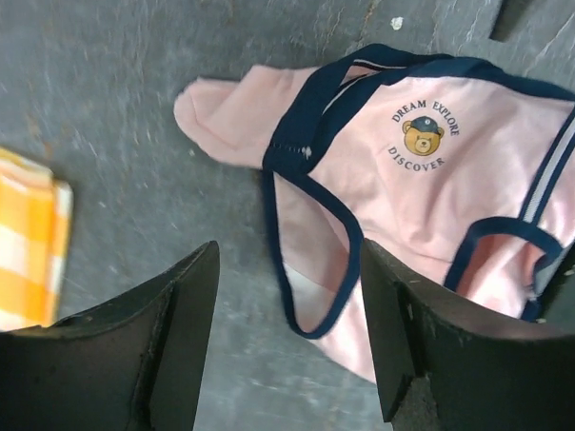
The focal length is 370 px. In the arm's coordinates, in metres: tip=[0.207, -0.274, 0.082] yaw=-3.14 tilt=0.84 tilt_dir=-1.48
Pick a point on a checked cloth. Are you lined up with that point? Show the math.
Checked cloth: at (17, 231)
Going straight down, the gripper lands at: (302, 231)
Offset right in the image ≈ -0.164 m
Offset up in the image ≈ 0.001 m
Image right, in the arm's axes = (cos(yaw), sin(yaw)) = (cos(-3.14), sin(-3.14)) = (-1.000, -0.002)
Image up, in the arm's axes = (-sin(yaw), cos(yaw)) = (0.002, -1.000)
Move = offset right · image right + offset up · image up = -0.164 · (-1.000, -0.002) + 0.001 · (0.002, -1.000) = (0.164, -0.001) m
Target = tip + move = (0.207, -0.274) + (0.164, -0.001) = (0.371, -0.275) m
Length of the move = √(0.164² + (-0.001)²) = 0.164 m
Lined up (within 0.02 m)? 0.164 ≥ 0.02, so no
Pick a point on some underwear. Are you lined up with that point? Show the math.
Underwear: at (460, 198)
Going straight down, the gripper lands at: (302, 231)
Offset right in the image ≈ 0.083 m
Offset up in the image ≈ 0.020 m
Image right, in the arm's axes = (cos(yaw), sin(yaw)) = (cos(-3.14), sin(-3.14)) = (-1.000, -0.002)
Image up, in the arm's axes = (-sin(yaw), cos(yaw)) = (0.002, -1.000)
Move = offset right · image right + offset up · image up = 0.083 · (-1.000, -0.002) + 0.020 · (0.002, -1.000) = (-0.083, -0.020) m
Target = tip + move = (0.207, -0.274) + (-0.083, -0.020) = (0.124, -0.294) m
Length of the move = √((-0.083)² + (-0.020)²) = 0.085 m
Lined up (within 0.02 m)? 0.085 ≥ 0.02, so no
